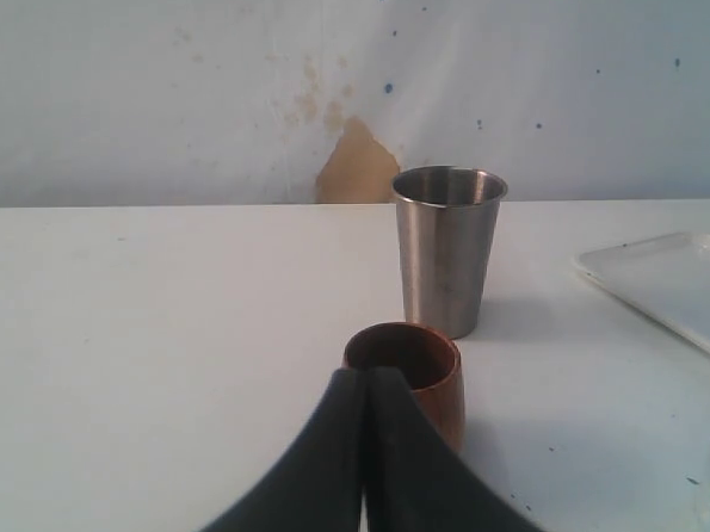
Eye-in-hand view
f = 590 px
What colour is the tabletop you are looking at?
White
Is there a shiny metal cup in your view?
Yes, there is.
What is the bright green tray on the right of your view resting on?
The tray is white, not green; it's on the table.
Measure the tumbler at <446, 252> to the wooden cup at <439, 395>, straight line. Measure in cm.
15.3 centimetres
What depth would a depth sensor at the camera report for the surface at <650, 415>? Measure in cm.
40.3 centimetres
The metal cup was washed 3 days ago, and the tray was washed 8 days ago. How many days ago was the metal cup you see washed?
3 days ago
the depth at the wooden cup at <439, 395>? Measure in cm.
30.9 centimetres
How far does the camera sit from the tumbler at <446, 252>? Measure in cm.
43.8 centimetres
